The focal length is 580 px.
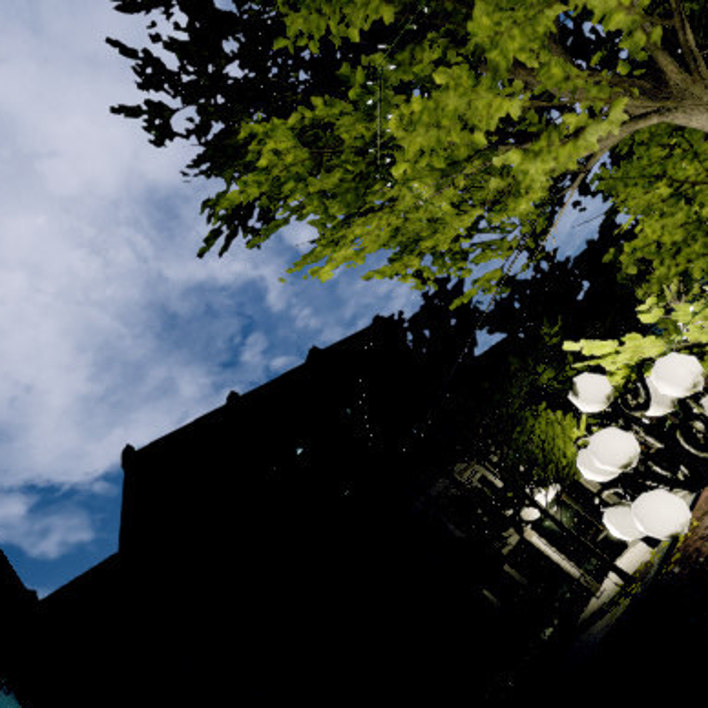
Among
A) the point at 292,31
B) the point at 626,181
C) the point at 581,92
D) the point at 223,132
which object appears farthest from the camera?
the point at 223,132

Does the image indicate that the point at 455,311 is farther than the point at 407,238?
Yes

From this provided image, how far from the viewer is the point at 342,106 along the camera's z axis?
4695mm

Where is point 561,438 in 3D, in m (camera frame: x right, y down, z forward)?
(6.35, 2.74, 19.71)

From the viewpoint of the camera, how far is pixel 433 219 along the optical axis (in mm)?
5952

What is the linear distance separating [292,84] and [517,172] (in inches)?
122

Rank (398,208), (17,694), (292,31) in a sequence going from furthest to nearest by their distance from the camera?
1. (17,694)
2. (398,208)
3. (292,31)

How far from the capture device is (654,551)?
19319 millimetres

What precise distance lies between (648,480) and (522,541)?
69.9 feet

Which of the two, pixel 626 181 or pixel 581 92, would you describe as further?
pixel 626 181

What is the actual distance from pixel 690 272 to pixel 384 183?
2616mm

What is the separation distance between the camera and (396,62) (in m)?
4.75

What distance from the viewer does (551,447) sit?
20.4 m

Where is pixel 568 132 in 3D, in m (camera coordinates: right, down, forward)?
(1.52, -1.62, 4.62)

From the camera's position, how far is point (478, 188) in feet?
18.2

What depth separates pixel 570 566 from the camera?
22726 millimetres

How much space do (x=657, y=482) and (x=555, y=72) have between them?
269 cm

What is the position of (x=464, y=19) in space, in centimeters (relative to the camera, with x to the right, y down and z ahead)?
(79, -252, 465)

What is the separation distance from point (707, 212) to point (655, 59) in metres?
1.40

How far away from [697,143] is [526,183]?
2.18m

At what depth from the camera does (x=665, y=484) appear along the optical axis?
3.40 meters

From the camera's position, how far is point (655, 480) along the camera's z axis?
339 cm

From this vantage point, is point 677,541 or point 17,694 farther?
point 677,541
